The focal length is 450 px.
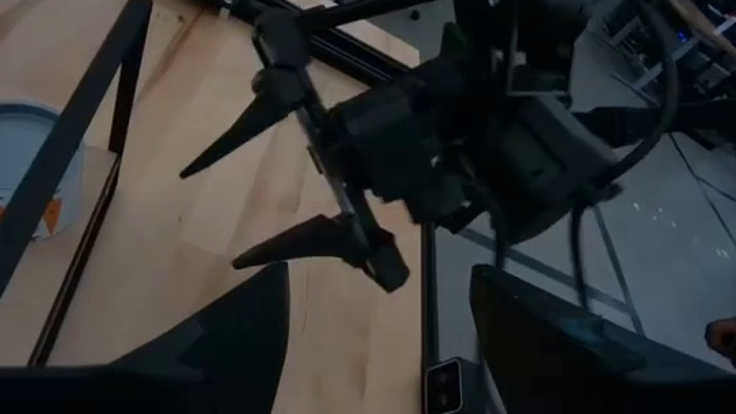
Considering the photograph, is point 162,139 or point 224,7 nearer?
point 162,139

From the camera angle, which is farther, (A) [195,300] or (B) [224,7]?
(B) [224,7]

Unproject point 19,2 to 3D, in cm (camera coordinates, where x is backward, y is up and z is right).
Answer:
(-42.0, 20.4, -34.6)

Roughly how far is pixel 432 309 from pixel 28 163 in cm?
36.2

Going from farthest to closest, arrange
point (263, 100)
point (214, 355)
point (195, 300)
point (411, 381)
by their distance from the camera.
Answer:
1. point (411, 381)
2. point (195, 300)
3. point (263, 100)
4. point (214, 355)

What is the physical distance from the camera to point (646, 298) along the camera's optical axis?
238.6cm

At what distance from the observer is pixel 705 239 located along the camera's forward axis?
3322mm

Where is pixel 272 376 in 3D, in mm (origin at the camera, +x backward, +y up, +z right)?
(-88, -34, -19)

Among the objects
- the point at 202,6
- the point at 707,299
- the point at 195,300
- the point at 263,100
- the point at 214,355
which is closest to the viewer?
the point at 214,355

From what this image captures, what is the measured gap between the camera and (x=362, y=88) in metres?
0.65

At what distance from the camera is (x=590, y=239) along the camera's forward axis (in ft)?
8.00

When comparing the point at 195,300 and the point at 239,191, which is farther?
the point at 239,191

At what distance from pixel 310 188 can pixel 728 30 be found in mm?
5368

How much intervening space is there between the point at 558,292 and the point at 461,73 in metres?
2.00

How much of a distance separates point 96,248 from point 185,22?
13.01 inches

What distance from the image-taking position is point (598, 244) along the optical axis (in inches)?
96.01

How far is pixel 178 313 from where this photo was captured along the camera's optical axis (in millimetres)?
329

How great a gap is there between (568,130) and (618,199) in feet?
10.22

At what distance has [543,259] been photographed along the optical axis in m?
2.13

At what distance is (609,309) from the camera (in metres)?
2.13

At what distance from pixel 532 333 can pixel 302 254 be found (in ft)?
0.69

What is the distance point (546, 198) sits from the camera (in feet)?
0.81

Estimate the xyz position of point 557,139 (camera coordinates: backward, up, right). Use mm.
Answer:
(-249, 37, 104)
